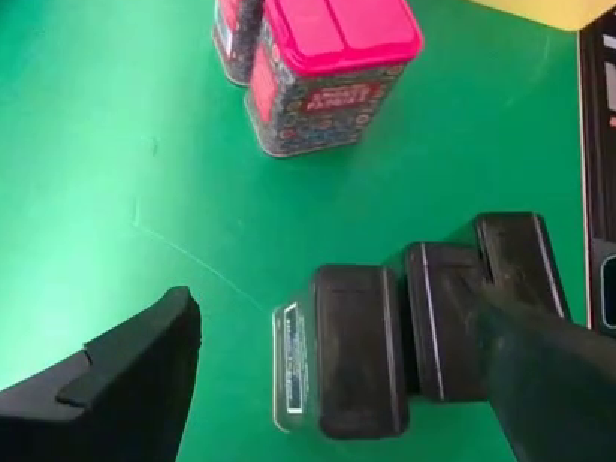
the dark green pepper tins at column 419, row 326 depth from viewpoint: 0.172 meters
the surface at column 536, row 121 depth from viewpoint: 0.333 meters
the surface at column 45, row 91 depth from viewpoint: 0.252 meters
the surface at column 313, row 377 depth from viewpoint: 0.165 meters
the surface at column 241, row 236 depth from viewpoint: 0.253 meters
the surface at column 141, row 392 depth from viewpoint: 0.071 meters
